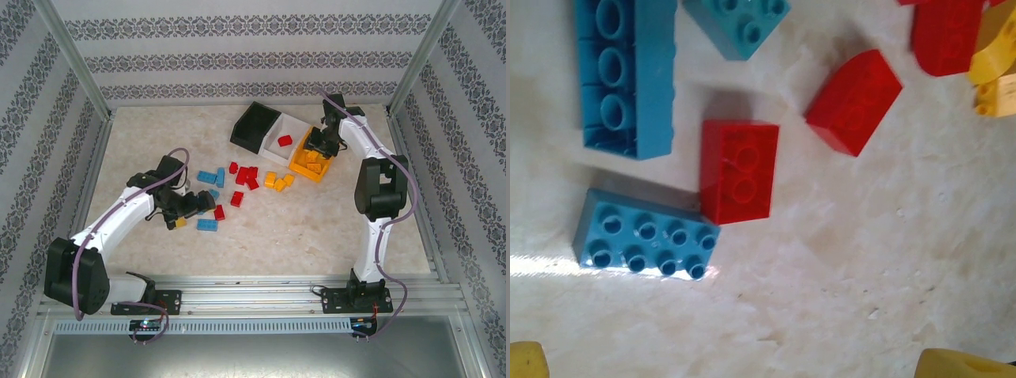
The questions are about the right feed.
[request] teleop check: sideways distance from claw to the eight-stud blue brick at column 646, row 236? Report lengths in mm.
[reply] left 39
[request] Compared with the jaws, is the rounded red brick at column 853, row 100 on the left or the right?
[reply] right
[request] Would you say the four-stud red brick at column 737, row 171 is less than 60 millimetres from the gripper's fingertips? True or false?
[reply] false
